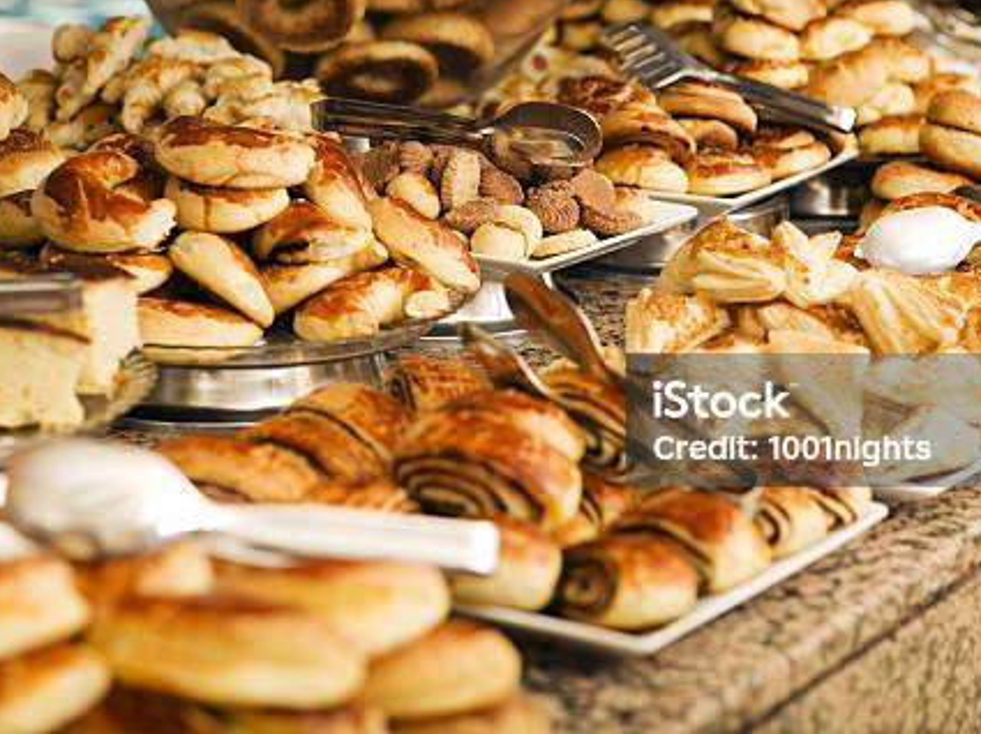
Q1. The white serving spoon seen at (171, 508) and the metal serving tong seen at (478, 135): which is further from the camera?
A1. the metal serving tong

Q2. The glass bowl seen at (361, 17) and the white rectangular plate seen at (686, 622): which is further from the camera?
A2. the glass bowl

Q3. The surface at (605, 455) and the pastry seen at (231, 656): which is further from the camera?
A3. the surface at (605, 455)

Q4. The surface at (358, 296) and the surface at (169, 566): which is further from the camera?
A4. the surface at (358, 296)

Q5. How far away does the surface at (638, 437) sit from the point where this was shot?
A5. ~1.56 m

